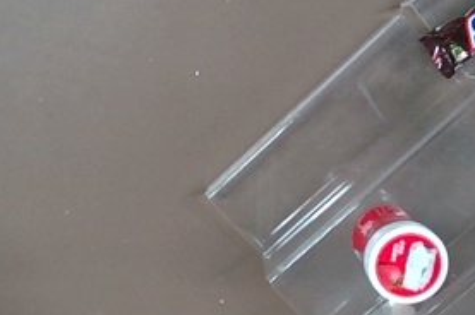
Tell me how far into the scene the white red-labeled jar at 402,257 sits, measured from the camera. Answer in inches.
16.2 inches
